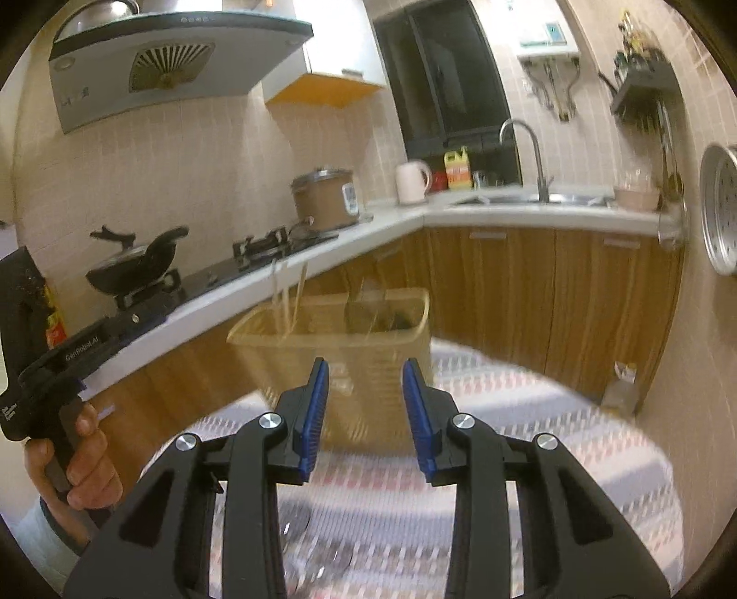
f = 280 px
Query: Could you work out the distance between the white L-shaped counter at x=323, y=258 and the surface at x=504, y=163? [mm]
Result: Around 1200 millimetres, point to point.
Query: Next: the rice cooker at x=327, y=198 or the cloth at x=552, y=402, which is closer to the camera?
Result: The cloth is in front.
Query: Give an estimate of the distance between the utensil basket at x=383, y=364 and the faucet at x=539, y=160. [mm]
Result: I get 1289 millimetres.
Query: What's the distance from my viewpoint to the white L-shaped counter at x=323, y=258? [mm]
Result: Its depth is about 729 millimetres.
Query: how far apart the kettle at x=412, y=182 and the black pan at x=134, y=270
[mm]
Result: It's about 1320 millimetres.
Query: How do the utensil basket at x=383, y=364 and the faucet at x=539, y=160 compare, which is closer to the camera?
Result: The utensil basket is nearer the lens.
Query: Give me the range from the camera to the black pan at x=134, y=270. [mm]
Result: Roughly 524 millimetres from the viewpoint.
Query: Estimate how far from the lens the surface at x=184, y=110 is. [mm]
Result: 788 millimetres, roughly.
